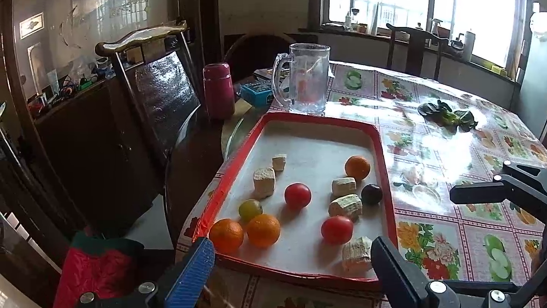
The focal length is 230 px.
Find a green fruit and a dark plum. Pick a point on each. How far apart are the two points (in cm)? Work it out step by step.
Green fruit: pixel (250, 209), depth ≈ 25.6 cm
Dark plum: pixel (372, 193), depth ≈ 28.2 cm
Gap across the image ≈ 14.7 cm
Depth gap = 28.2 - 25.6 = 2.6 cm
Total distance = sqrt(gap across the image^2 + depth gap^2) = sqrt(14.7^2 + 2.6^2) = 14.9 cm
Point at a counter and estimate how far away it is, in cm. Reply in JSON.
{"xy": [455, 155], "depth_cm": 39.3}
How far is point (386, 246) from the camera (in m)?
0.100
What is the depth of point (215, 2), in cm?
135.0
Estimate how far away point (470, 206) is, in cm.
28.5
